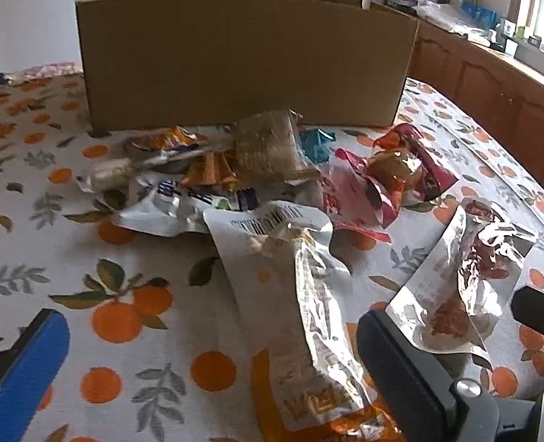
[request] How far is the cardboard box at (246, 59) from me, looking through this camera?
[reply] 27.6 cm
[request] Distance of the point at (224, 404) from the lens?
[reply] 14.0 cm
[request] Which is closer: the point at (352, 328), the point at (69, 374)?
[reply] the point at (69, 374)
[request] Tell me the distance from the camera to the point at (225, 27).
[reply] 25.1 cm
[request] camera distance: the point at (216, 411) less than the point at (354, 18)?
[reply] yes
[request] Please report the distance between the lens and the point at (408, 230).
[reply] 24.7 cm
